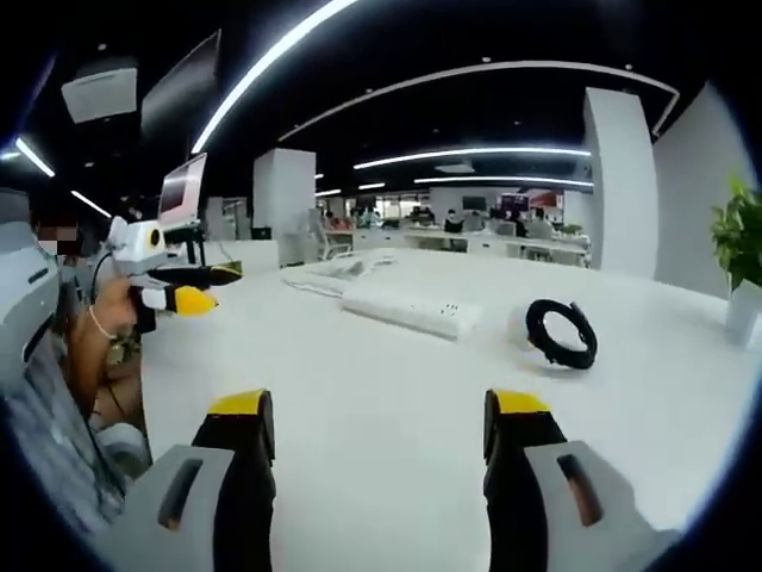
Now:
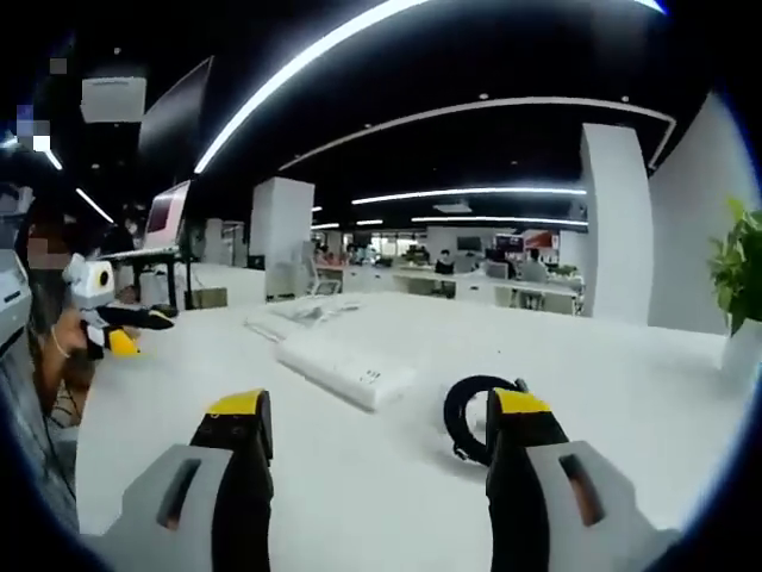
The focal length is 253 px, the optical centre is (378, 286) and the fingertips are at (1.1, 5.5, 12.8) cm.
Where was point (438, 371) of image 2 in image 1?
[500, 305]
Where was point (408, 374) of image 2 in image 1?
[475, 309]
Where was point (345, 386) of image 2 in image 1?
[426, 321]
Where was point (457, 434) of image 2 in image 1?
[544, 343]
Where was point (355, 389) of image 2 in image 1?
[436, 322]
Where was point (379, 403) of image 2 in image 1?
[461, 331]
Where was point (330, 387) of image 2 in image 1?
[408, 325]
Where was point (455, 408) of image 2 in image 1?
[538, 322]
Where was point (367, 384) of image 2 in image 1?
[449, 316]
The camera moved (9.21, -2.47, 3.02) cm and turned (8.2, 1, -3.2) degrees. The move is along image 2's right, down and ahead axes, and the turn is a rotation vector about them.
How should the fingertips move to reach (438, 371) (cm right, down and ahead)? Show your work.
In image 1: (500, 305)
Lens distortion: too large to triangulate
Estimated depth: about 36.3 cm
Right of the camera: about 9.2 cm
Down from the camera: about 13.0 cm
From the fingertips = (right, down, depth) - fingertips = (9.2, 13.0, 36.3) - (1.1, 5.5, 12.8) = (8.1, 7.5, 23.5) cm
Between the fingers? no
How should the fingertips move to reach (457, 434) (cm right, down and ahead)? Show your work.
In image 1: (544, 343)
Lens distortion: too large to triangulate
Estimated depth: about 16.6 cm
Right of the camera: about 6.2 cm
Down from the camera: about 11.6 cm
From the fingertips = (right, down, depth) - fingertips = (6.2, 11.6, 16.6) - (1.1, 5.5, 12.8) = (5.1, 6.1, 3.8) cm
Between the fingers? no
